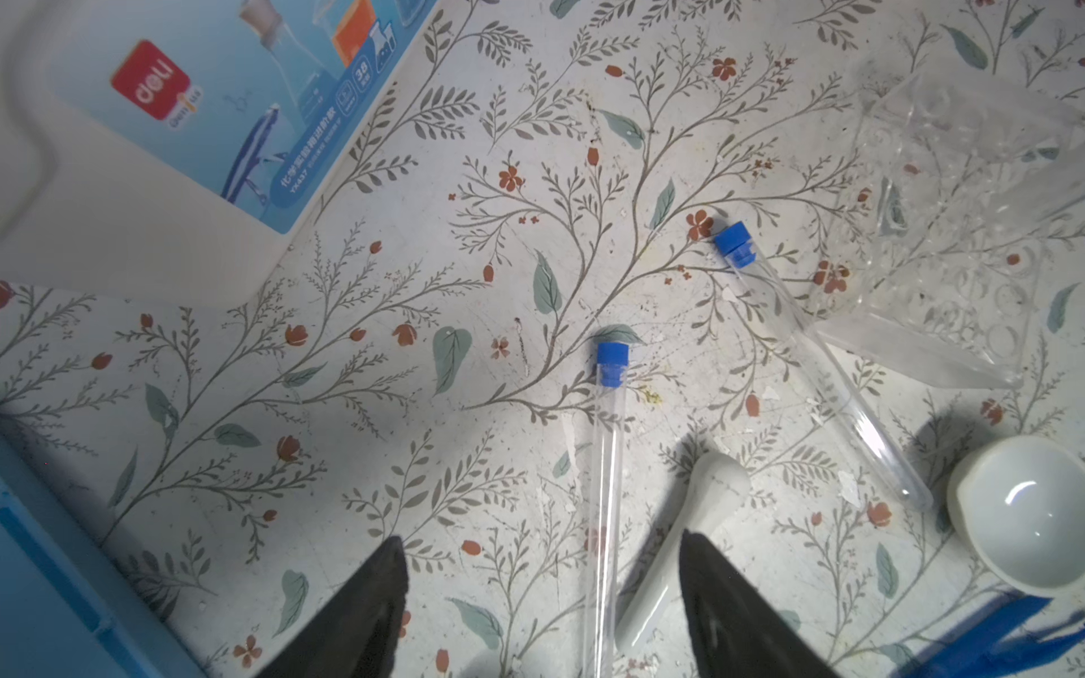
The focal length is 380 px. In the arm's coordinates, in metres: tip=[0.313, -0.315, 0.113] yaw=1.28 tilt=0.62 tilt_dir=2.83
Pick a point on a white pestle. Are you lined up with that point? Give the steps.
White pestle: at (717, 492)
Where the gripper would land if it went straight down: (536, 481)
Offset right in the picture ≈ 0.082 m
Offset up in the picture ≈ -0.002 m
Picture right, in the arm's axes = (cos(yaw), sin(yaw)) = (cos(1.28), sin(1.28)) = (0.287, 0.958)
Picture up, in the arm's axes = (-sin(yaw), cos(yaw)) = (-0.958, 0.287)
Move = offset right × picture right + offset up × picture up = 0.082 × (0.287, 0.958) + (-0.002) × (-0.958, 0.287) = (0.025, 0.078) m
Goal = tip + move = (0.313, -0.315) + (0.025, 0.078) = (0.338, -0.237) m
Length of the move = √(0.025² + 0.078²) = 0.082 m
Lined up (within 0.02 m)? 0.082 ≥ 0.02, so no
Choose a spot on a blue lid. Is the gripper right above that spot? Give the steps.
Blue lid: at (732, 236)
Where the gripper would land if it went straight down: (536, 481)
Offset right in the picture ≈ 0.100 m
Offset up in the picture ≈ 0.115 m
Picture right, in the arm's axes = (cos(yaw), sin(yaw)) = (cos(1.28), sin(1.28)) = (0.287, 0.958)
Picture up, in the arm's axes = (-sin(yaw), cos(yaw)) = (-0.958, 0.287)
Move = offset right × picture right + offset up × picture up = 0.100 × (0.287, 0.958) + 0.115 × (-0.958, 0.287) = (-0.081, 0.129) m
Goal = tip + move = (0.313, -0.315) + (-0.081, 0.129) = (0.232, -0.186) m
Length of the move = √((-0.081)² + 0.129²) = 0.152 m
Lined up (within 0.02 m)? 0.152 ≥ 0.02, so no
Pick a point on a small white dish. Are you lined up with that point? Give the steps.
Small white dish: at (992, 490)
Where the gripper would land if it went straight down: (536, 481)
Offset right in the picture ≈ 0.217 m
Offset up in the picture ≈ -0.003 m
Picture right, in the arm's axes = (cos(yaw), sin(yaw)) = (cos(1.28), sin(1.28)) = (0.287, 0.958)
Picture up, in the arm's axes = (-sin(yaw), cos(yaw)) = (-0.958, 0.287)
Move = offset right × picture right + offset up × picture up = 0.217 × (0.287, 0.958) + (-0.003) × (-0.958, 0.287) = (0.065, 0.207) m
Goal = tip + move = (0.313, -0.315) + (0.065, 0.207) = (0.378, -0.108) m
Length of the move = √(0.065² + 0.207²) = 0.217 m
Lined up (within 0.02 m)? 0.217 ≥ 0.02, so no
